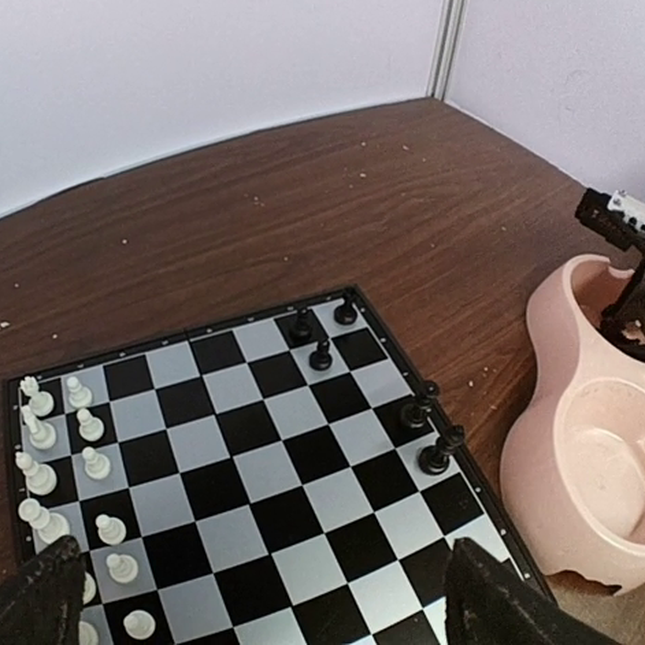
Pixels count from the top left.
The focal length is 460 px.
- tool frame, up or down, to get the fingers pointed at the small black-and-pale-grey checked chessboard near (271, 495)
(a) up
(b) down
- b
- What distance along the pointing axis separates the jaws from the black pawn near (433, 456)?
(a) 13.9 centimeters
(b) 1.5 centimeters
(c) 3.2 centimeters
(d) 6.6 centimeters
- a
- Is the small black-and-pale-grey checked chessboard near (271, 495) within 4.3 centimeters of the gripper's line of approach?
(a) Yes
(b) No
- b
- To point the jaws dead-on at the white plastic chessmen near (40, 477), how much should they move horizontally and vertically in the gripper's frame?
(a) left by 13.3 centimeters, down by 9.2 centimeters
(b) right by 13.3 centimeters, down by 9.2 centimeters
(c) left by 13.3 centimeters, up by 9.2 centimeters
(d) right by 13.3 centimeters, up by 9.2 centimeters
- a
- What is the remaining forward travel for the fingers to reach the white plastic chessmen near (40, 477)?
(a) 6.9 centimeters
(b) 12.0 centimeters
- b
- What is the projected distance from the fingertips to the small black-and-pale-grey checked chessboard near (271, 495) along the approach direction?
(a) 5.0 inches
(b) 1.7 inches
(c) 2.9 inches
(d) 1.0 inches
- a
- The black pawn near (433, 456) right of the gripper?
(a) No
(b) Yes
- b
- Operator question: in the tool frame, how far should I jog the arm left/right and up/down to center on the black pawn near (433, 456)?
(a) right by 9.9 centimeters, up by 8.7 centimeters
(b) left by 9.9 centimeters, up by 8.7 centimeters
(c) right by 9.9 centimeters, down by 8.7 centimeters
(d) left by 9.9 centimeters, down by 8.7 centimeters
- c
